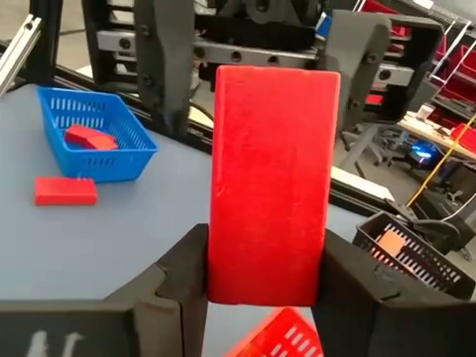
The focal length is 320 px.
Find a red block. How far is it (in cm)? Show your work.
Pixel: (277, 102)
Edges: (267, 304), (278, 68)
Apparent span = √((278 - 267)² + (304 - 68)²) = 236 px
True span ≈ 6.0 cm
Distance from the camera = focal length · true span / apparent span = 320 · 6.0 / 236 = 8.1 cm
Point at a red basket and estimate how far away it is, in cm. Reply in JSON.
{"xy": [284, 337], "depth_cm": 27.3}
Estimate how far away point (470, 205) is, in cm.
265.4
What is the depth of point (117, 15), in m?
0.180
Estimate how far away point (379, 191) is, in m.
0.682
